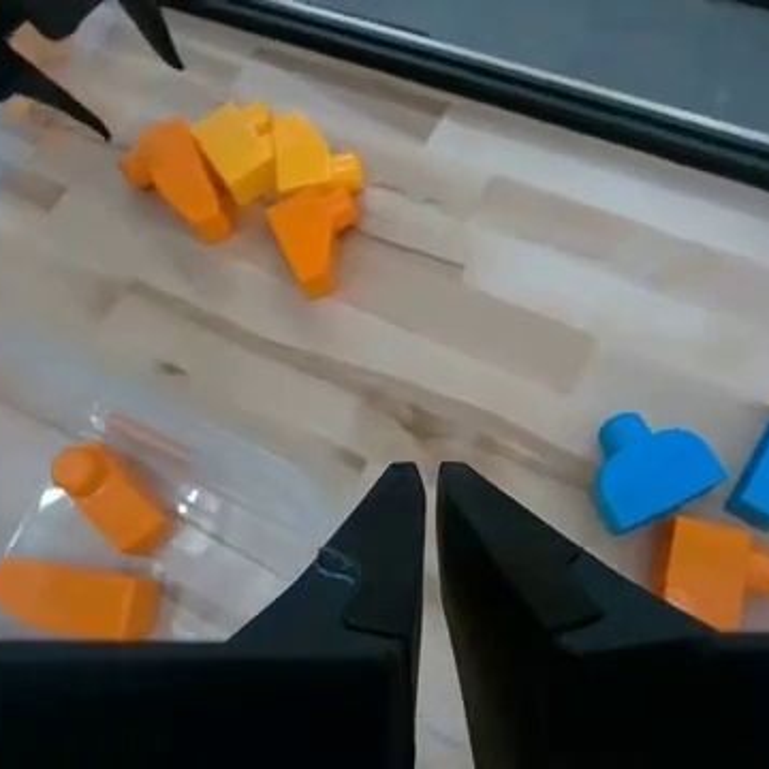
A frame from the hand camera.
If my eyes are on the orange block near 90,473 and I'm where the camera is, should I glance right or left to spot the blue block near 661,466?
right
If a tracker's offset is estimated x minus true x (rightward positive), and it put the estimate on the blue block near 661,466 when the truth was the orange block near 90,473, is the offset positive or negative?
positive
